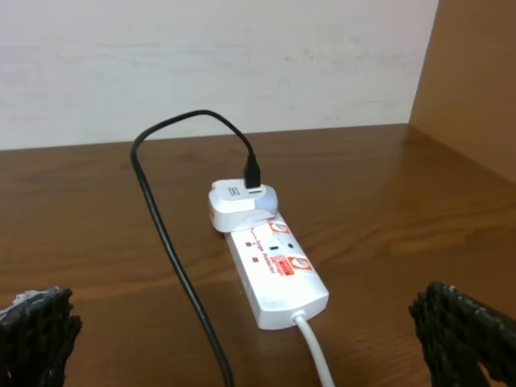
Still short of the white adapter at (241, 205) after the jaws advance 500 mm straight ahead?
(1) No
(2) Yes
1
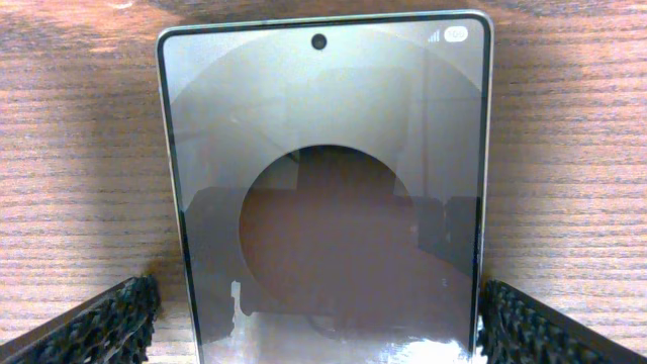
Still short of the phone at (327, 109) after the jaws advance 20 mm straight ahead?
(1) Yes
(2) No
2
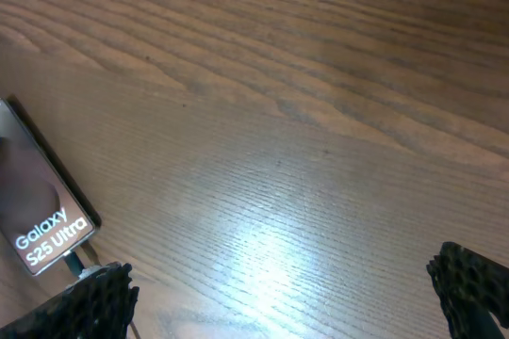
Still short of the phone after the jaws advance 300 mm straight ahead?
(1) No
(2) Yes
1
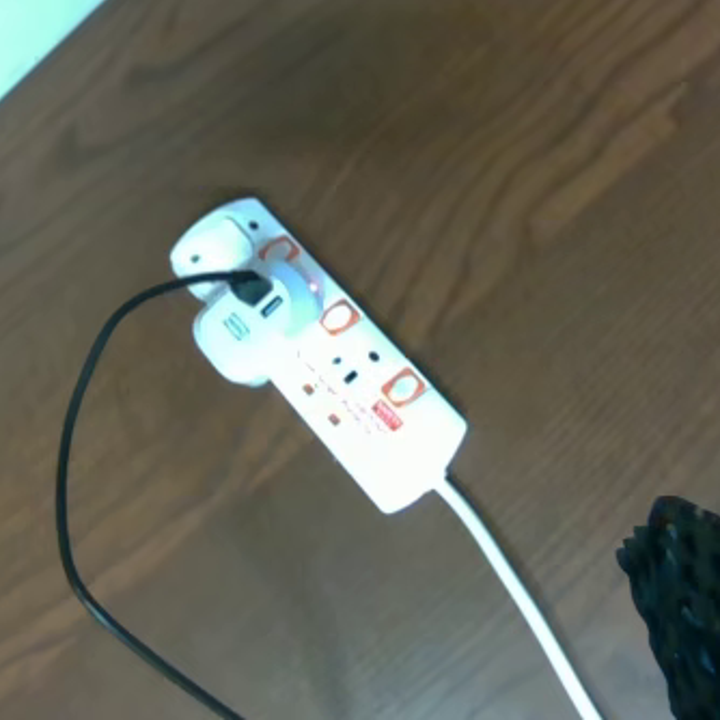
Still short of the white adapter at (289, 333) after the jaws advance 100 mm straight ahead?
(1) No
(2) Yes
2
